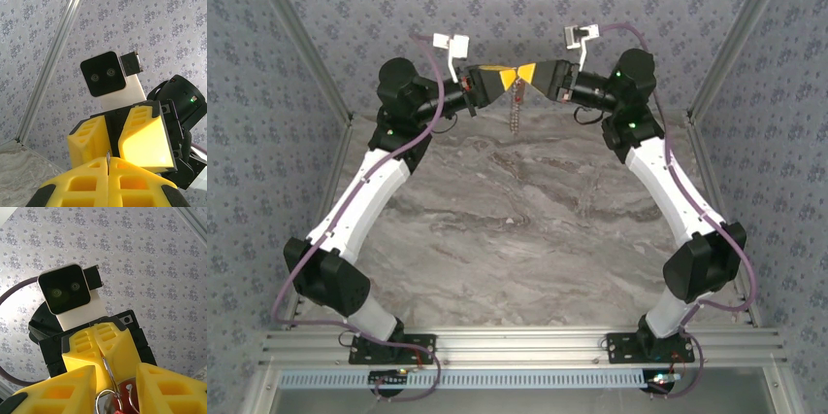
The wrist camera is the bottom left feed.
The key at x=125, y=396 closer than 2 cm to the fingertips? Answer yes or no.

no

